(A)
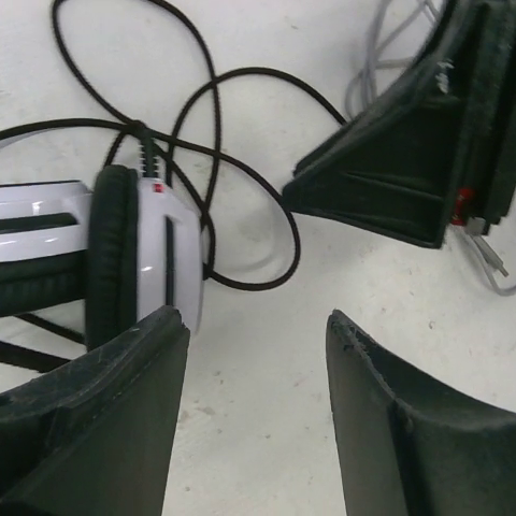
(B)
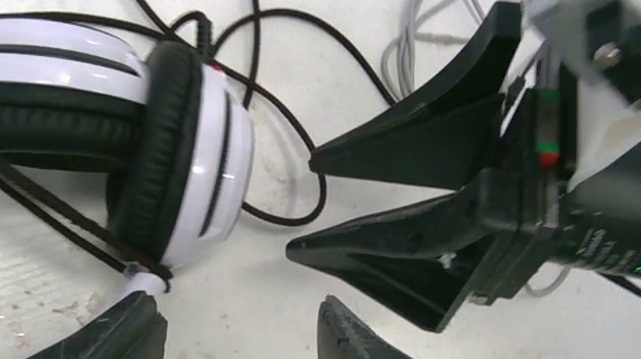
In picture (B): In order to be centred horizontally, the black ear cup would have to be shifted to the right.
